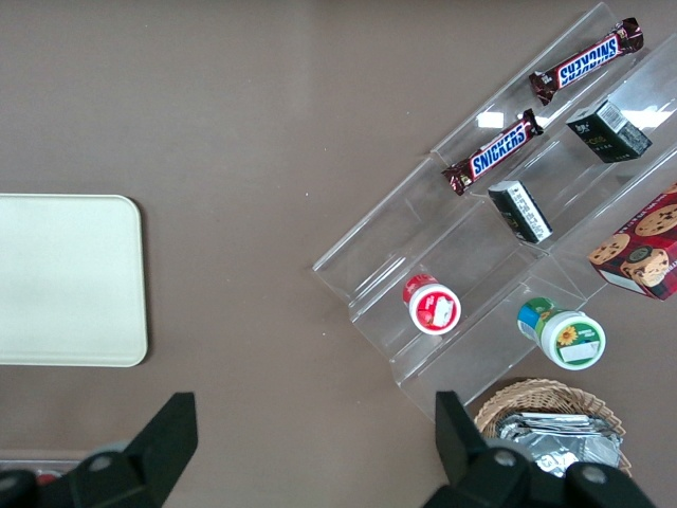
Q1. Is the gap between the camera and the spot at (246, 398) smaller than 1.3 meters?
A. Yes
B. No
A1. A

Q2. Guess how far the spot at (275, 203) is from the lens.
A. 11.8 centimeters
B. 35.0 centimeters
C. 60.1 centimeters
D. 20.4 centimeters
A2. C

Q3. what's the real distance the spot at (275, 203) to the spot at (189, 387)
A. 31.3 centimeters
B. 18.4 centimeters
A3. A

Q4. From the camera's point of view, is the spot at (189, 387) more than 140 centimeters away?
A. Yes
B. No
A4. B

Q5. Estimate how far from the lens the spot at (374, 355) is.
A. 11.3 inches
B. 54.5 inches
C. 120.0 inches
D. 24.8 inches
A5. D

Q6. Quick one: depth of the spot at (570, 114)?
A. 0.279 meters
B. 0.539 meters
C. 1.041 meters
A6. B

